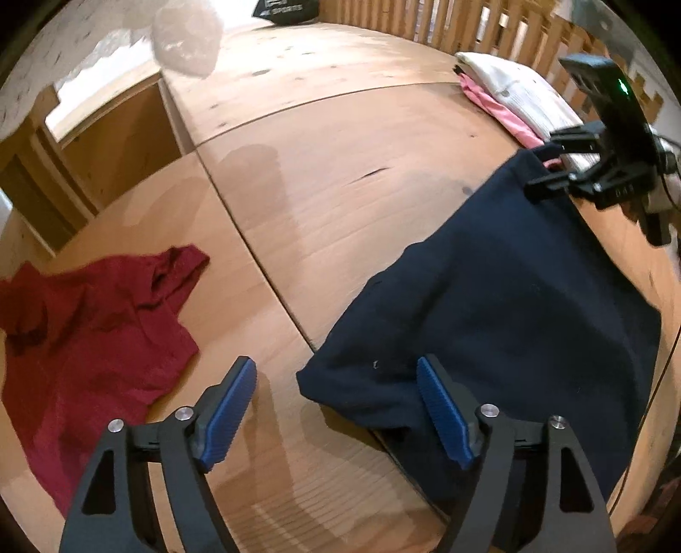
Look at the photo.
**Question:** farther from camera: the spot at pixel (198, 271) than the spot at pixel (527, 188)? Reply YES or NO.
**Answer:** NO.

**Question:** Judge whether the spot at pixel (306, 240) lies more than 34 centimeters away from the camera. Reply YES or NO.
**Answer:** NO.

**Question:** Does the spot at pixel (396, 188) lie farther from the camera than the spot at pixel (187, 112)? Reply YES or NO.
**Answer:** NO.

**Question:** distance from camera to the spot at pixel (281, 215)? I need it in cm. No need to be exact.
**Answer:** Roughly 15 centimeters.

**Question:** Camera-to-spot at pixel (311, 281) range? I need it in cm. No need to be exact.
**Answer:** Roughly 13 centimeters.

